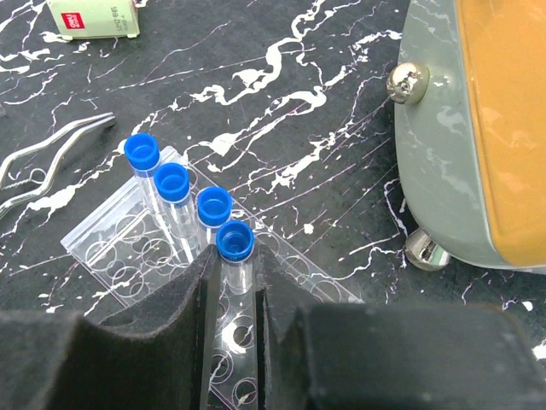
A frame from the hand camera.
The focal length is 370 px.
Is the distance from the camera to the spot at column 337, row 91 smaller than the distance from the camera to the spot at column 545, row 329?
No

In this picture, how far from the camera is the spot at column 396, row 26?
0.310 m

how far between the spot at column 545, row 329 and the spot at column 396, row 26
0.243 m

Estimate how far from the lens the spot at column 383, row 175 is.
0.249 m

